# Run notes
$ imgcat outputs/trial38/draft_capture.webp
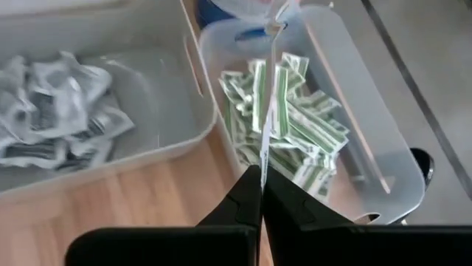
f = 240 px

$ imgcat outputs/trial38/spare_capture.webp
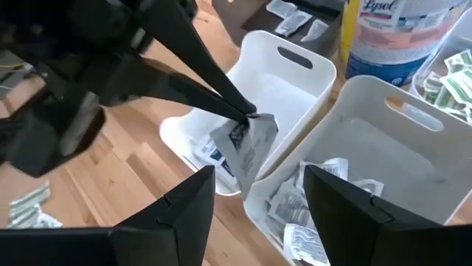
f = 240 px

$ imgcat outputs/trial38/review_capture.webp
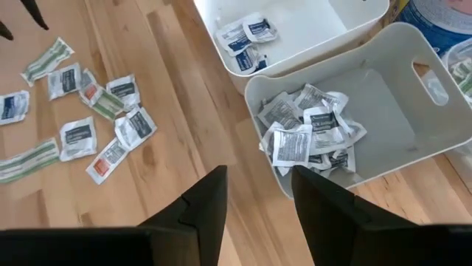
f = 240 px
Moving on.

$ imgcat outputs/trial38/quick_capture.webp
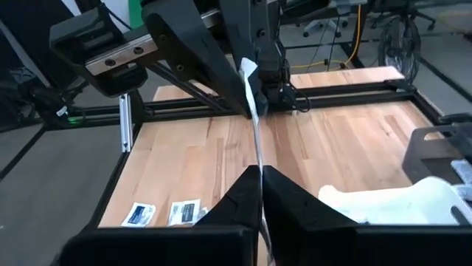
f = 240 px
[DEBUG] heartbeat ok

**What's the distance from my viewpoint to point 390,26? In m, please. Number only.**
1.854

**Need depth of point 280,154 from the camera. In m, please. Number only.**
0.532

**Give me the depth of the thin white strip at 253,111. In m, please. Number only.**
0.127

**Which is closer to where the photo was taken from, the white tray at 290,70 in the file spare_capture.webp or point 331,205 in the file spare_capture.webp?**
point 331,205 in the file spare_capture.webp

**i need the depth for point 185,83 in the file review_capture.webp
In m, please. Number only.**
0.345

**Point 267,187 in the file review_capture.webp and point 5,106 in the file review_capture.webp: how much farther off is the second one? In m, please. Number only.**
0.062

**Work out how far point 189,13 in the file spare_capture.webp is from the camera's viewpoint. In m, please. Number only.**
0.135

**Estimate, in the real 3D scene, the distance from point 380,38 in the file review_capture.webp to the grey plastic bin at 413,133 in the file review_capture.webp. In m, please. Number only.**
0.124

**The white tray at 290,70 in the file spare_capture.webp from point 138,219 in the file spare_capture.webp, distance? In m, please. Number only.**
0.314

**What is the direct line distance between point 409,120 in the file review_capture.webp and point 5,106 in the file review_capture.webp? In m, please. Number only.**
0.574

